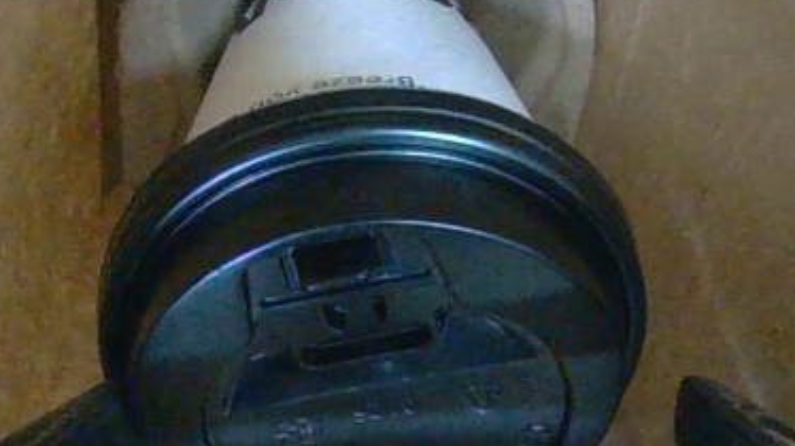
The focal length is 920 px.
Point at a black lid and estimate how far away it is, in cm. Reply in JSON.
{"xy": [373, 292], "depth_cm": 12.9}
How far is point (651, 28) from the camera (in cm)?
22.2
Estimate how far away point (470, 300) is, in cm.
13.1
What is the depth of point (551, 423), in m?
0.143
